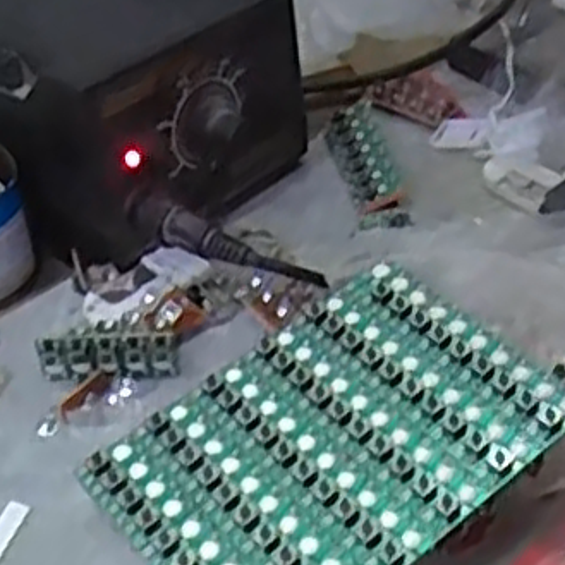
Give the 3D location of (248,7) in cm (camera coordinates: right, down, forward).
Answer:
(-1.3, -10.7, 41.5)

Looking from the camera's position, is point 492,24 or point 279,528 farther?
point 492,24

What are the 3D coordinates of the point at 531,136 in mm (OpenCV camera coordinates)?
(109, -64, 463)

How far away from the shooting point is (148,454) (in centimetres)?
33.4

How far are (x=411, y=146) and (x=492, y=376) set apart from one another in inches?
6.71

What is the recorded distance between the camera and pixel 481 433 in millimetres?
323

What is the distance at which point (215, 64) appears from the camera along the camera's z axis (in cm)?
41.5

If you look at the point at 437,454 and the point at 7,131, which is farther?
the point at 7,131

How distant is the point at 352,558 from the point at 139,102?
0.604ft

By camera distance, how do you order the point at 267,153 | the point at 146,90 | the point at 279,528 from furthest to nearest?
the point at 267,153, the point at 146,90, the point at 279,528

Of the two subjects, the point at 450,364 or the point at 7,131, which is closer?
the point at 450,364

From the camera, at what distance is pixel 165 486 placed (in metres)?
0.33

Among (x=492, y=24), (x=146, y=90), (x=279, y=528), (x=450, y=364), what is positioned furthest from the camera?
(x=492, y=24)

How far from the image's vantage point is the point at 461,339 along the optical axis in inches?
13.76

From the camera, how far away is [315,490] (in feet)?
1.04

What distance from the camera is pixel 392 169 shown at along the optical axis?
1.496 feet

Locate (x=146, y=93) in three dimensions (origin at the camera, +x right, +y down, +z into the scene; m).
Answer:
(-0.049, -0.069, 0.392)

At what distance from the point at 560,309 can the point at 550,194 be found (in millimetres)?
93

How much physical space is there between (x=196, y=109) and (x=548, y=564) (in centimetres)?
21.1

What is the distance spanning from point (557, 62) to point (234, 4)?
0.564 ft

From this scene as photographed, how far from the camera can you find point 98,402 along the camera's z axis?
36.8 centimetres

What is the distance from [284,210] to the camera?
452 mm
